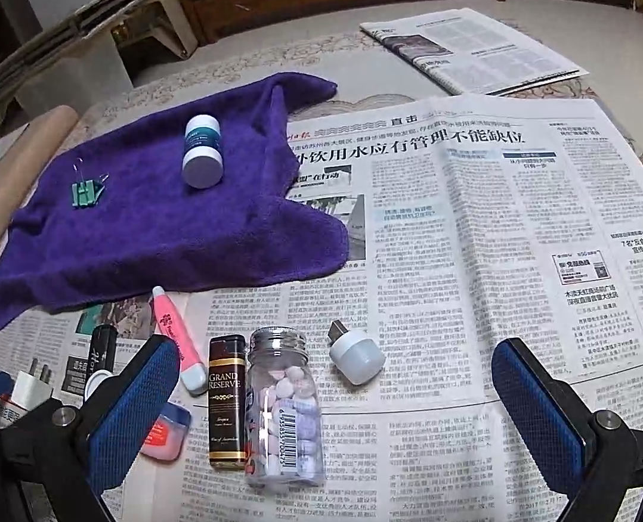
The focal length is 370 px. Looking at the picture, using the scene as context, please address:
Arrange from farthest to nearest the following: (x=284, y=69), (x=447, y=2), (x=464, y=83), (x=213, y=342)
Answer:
(x=447, y=2) > (x=284, y=69) > (x=464, y=83) > (x=213, y=342)

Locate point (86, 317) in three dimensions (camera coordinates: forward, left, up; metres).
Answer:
(0.259, 0.195, -0.050)

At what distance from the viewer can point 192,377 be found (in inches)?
7.91

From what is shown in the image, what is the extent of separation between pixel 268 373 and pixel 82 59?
1.605m

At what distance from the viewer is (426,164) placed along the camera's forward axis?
0.883 ft

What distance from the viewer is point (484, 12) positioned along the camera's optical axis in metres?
1.402

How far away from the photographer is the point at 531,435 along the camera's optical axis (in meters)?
0.077

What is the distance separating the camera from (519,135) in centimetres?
26.9

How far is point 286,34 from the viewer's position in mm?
1618

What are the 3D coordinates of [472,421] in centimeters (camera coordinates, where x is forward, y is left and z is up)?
(16.3, -7.5, -8.3)

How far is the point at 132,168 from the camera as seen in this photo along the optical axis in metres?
0.364

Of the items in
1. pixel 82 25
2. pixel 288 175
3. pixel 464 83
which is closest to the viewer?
pixel 288 175

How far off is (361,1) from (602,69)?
129.0 centimetres

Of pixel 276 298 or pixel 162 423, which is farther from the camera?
pixel 276 298

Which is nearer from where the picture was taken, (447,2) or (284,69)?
(284,69)

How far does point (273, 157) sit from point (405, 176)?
10.1cm

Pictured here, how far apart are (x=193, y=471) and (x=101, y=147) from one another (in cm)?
38.4

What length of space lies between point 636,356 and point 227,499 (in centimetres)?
24.3

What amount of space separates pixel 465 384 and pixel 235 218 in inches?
7.85

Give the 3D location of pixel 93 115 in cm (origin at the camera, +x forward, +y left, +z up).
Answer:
(53.8, 41.9, 25.4)

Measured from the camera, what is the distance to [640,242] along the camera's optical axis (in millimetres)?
186

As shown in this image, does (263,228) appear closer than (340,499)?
No

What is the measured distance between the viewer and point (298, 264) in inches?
9.31
